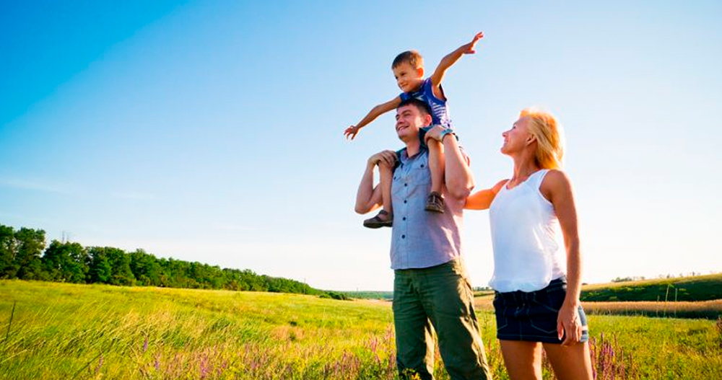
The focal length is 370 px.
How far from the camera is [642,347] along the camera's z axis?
769 centimetres

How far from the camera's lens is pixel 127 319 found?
9.62 metres

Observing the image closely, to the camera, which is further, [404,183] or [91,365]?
[91,365]

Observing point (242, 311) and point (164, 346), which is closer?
point (164, 346)

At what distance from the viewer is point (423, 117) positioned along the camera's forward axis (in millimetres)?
3467

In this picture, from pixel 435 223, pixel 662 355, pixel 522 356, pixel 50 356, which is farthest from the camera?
pixel 662 355

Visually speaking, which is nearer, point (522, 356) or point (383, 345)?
point (522, 356)

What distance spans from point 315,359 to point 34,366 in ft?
12.0

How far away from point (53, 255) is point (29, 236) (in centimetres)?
723

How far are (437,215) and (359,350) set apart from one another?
4.52 meters

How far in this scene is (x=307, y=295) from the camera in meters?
71.2

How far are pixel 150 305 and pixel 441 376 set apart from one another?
23324 mm

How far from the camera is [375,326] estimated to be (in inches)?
947

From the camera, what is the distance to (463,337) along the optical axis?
251 cm

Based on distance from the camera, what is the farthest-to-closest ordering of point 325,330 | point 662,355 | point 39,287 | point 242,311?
point 39,287 → point 242,311 → point 325,330 → point 662,355

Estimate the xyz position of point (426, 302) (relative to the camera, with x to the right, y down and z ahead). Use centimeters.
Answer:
(49, 84, 274)

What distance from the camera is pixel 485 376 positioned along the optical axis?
250 cm

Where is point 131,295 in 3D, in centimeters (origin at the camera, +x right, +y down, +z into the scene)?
(-2404, 1102, 3841)

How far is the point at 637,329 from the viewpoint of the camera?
11.3m

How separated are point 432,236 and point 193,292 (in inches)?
2097

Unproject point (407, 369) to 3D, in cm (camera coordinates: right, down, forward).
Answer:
(35, 134, 273)

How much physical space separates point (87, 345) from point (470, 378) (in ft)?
28.8

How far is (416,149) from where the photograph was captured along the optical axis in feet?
11.0
